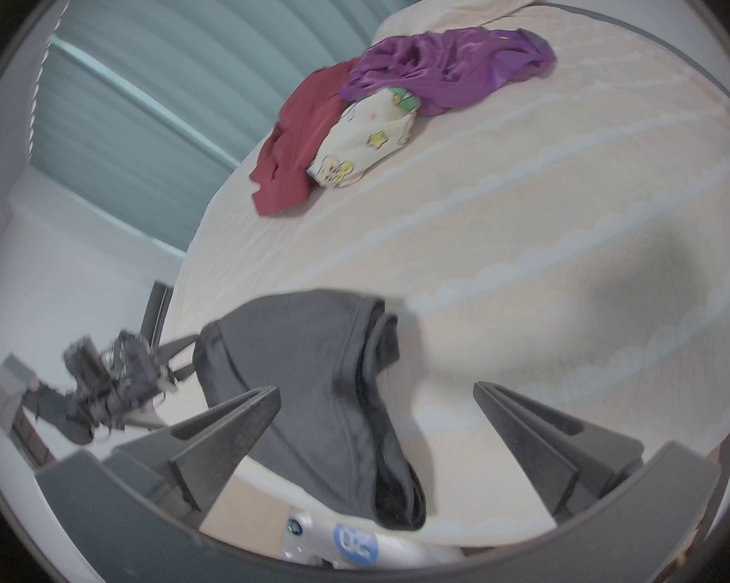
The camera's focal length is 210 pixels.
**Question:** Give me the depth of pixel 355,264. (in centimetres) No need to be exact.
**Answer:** 20 centimetres

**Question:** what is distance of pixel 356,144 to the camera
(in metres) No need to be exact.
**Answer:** 0.21 metres

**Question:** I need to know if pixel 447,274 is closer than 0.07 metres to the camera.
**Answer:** No

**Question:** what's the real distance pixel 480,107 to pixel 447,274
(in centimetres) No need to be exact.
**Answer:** 21 centimetres

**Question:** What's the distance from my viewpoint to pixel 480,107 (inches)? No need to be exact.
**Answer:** 7 inches

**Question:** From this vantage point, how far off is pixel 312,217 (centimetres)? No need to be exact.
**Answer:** 28 centimetres

